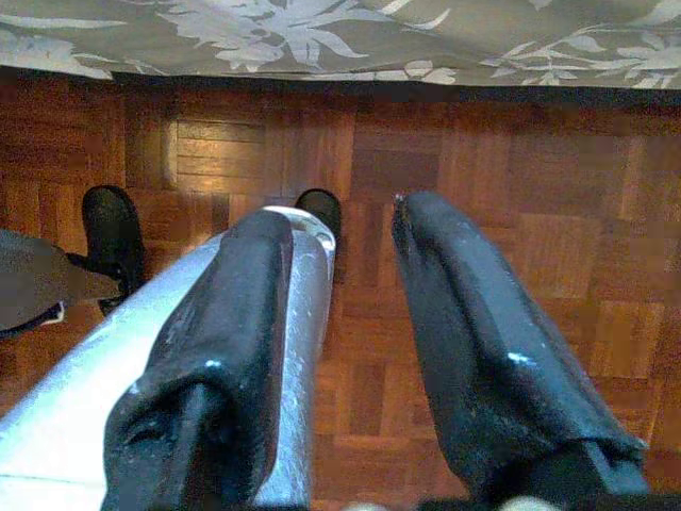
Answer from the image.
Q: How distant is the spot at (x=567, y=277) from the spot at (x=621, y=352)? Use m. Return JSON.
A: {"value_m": 0.174}
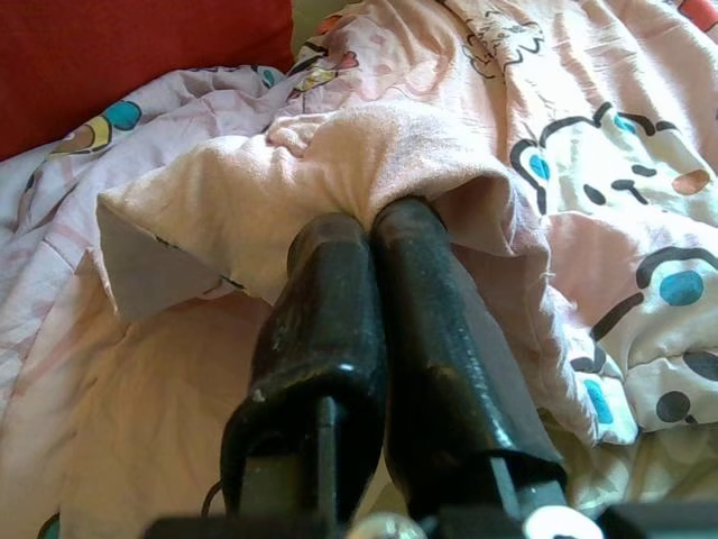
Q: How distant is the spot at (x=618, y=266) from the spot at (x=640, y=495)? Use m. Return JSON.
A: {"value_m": 0.152}
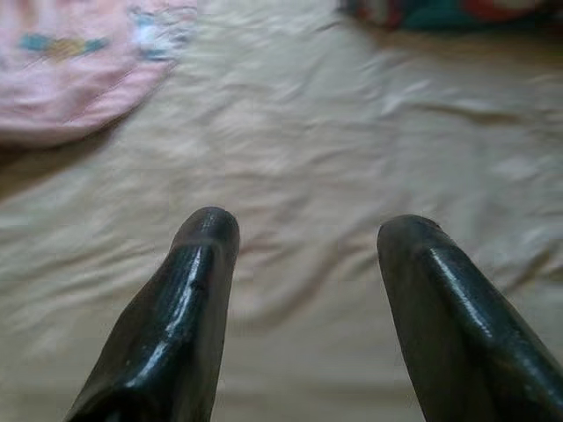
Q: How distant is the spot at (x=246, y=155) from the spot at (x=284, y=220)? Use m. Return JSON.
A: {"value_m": 0.124}
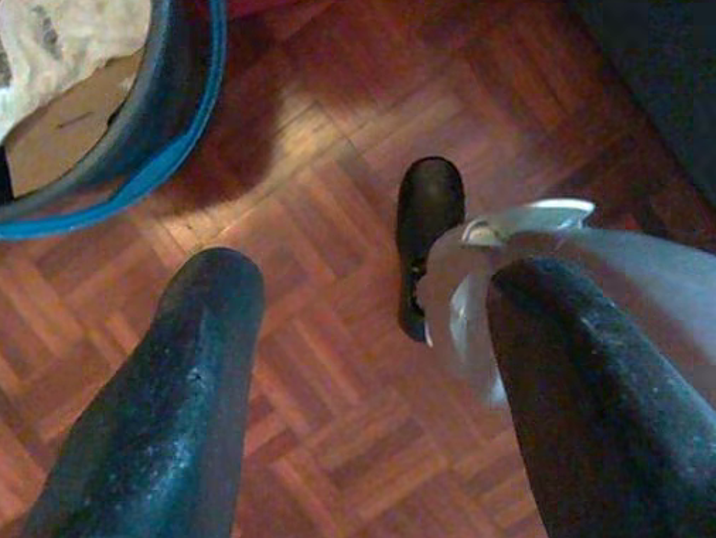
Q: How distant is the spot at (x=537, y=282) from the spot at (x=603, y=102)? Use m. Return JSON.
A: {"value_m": 0.588}
